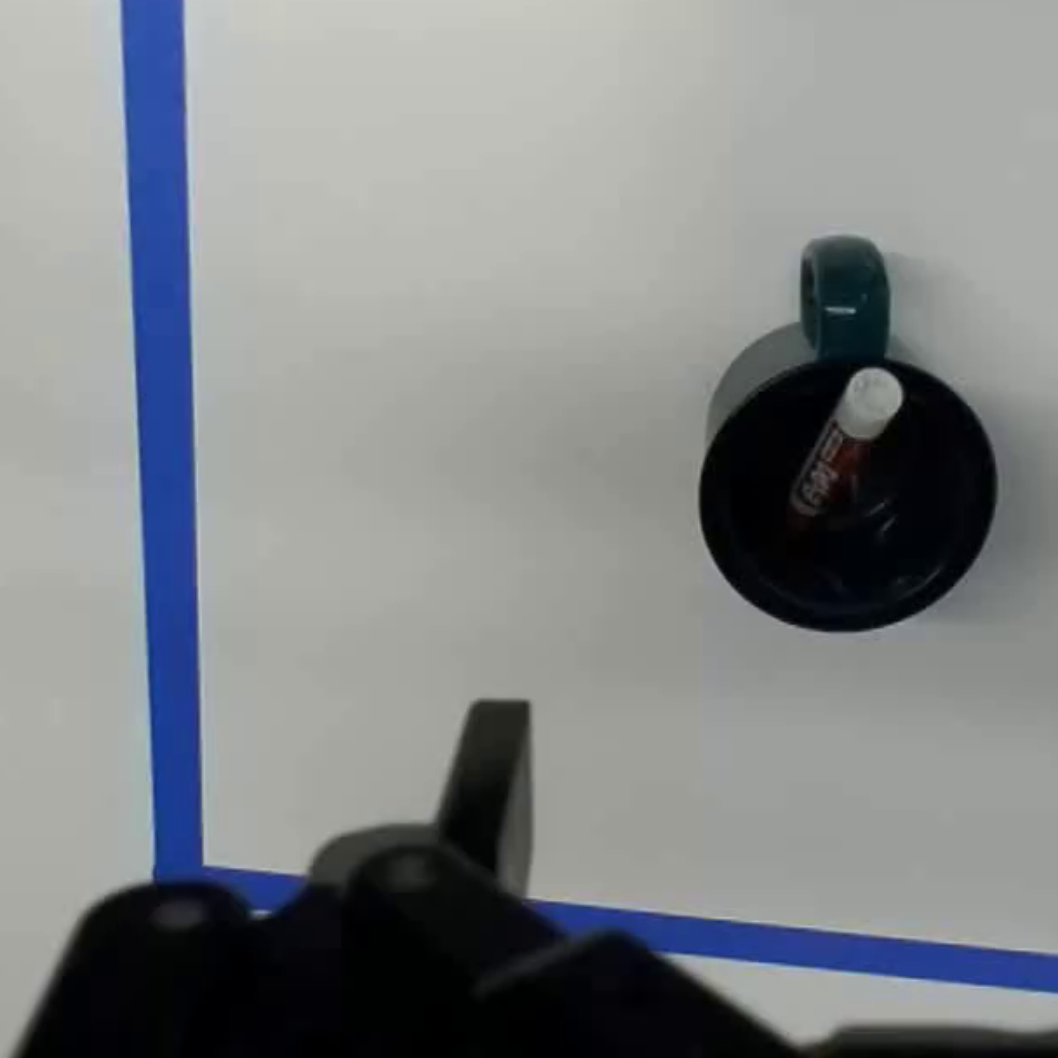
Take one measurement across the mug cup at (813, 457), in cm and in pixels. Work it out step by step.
Real span ~ 9.6 cm
Edge pixels: (700, 524), (943, 381)
Apparent span = sqrt((943 - 700)**2 + (524 - 381)**2) = 282 px
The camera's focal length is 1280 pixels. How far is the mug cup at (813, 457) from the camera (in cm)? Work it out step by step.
Depth = focal length * real span / apparent span = 1280 * 9.6 / 282 = 43.6 cm
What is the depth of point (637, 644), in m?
0.576
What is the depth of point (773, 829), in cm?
61.4
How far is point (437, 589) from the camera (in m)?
0.567
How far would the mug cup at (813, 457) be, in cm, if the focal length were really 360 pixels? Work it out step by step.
Depth = focal length * real span / apparent span = 360 * 9.6 / 282 = 12.3 cm
